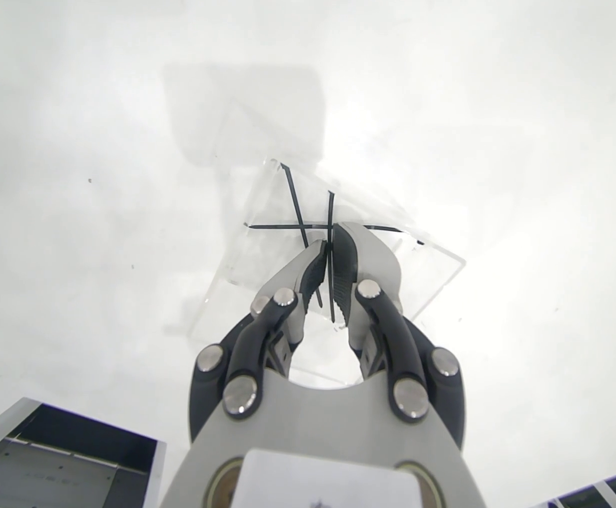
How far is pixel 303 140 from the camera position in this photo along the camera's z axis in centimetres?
10.7

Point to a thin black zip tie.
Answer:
(330, 207)

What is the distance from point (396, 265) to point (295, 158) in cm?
7.2

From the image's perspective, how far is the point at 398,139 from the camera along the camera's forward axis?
4.15 inches

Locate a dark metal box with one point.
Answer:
[62, 467]

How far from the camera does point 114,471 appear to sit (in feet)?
1.728

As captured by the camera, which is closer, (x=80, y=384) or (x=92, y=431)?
(x=80, y=384)

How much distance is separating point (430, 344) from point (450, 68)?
119 mm

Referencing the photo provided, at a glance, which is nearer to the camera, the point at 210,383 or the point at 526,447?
the point at 210,383

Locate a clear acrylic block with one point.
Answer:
(428, 271)

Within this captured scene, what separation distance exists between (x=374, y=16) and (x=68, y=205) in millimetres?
173

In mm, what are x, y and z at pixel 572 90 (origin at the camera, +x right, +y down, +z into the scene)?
(129, -80, 91)

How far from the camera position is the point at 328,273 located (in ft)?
0.470

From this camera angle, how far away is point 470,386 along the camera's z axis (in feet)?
0.662

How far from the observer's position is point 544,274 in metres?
0.142

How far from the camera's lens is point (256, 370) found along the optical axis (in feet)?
0.216

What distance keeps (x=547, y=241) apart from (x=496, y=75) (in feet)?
0.357

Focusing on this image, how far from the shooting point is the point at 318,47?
0.292 ft

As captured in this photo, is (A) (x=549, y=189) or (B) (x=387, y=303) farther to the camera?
(A) (x=549, y=189)

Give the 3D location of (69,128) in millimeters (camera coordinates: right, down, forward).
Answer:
(-108, -58, 107)
